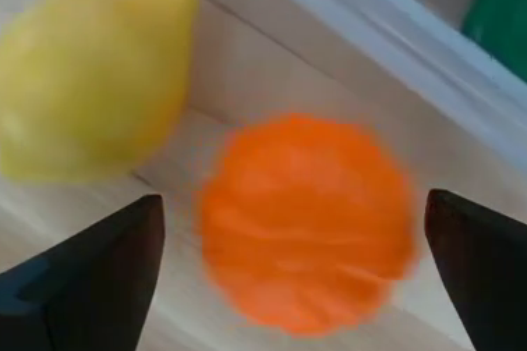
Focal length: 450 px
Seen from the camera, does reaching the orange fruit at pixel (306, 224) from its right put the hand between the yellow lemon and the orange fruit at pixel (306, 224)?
No.
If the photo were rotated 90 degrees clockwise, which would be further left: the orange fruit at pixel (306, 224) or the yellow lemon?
The orange fruit.
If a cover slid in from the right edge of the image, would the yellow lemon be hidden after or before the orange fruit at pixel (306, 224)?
After.
